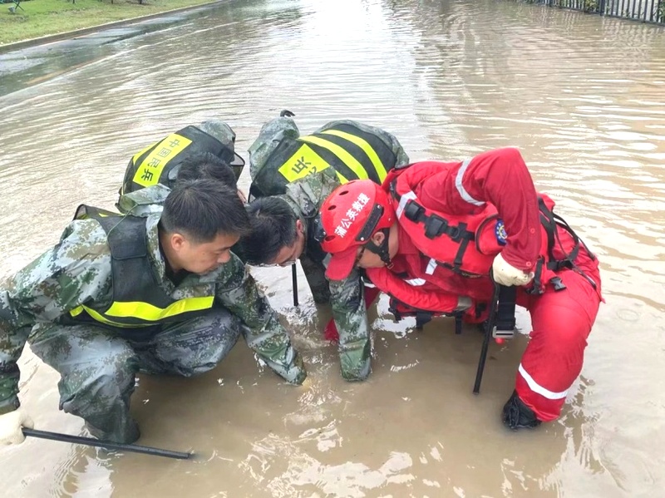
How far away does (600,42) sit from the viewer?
9.69 meters

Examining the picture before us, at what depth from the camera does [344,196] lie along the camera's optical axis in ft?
8.34

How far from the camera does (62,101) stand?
9039 millimetres

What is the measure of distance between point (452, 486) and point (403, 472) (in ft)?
0.65

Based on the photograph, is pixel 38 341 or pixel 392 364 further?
pixel 392 364

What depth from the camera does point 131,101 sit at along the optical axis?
28.4 feet

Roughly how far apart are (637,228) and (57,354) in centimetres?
351

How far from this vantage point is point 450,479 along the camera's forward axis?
2230mm

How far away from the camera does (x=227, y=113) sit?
25.1 ft

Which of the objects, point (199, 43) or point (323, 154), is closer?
point (323, 154)

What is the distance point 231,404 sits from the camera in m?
2.74

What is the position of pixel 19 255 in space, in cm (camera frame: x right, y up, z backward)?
(-231, -5, -421)

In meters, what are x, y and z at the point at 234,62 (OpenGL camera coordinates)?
(-1.91, 3.64, -11.17)

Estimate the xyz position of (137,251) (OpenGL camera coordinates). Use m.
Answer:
(-0.78, -0.01, -2.29)

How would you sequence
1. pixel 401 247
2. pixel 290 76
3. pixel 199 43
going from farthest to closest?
pixel 199 43 → pixel 290 76 → pixel 401 247

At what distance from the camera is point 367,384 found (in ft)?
9.13

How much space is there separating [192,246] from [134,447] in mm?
896

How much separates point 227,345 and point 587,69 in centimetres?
719

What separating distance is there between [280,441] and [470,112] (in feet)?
16.7

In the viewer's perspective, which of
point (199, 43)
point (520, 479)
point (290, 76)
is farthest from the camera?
point (199, 43)

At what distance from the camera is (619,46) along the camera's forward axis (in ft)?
30.0

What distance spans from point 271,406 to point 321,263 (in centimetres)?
83
